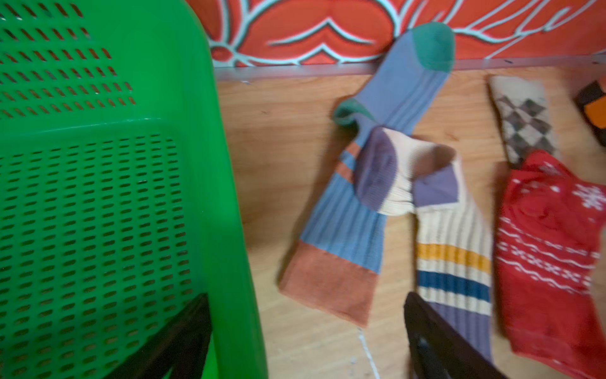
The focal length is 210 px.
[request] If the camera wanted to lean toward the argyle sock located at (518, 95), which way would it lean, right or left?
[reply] right
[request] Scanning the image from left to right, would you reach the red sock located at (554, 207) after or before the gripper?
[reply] after
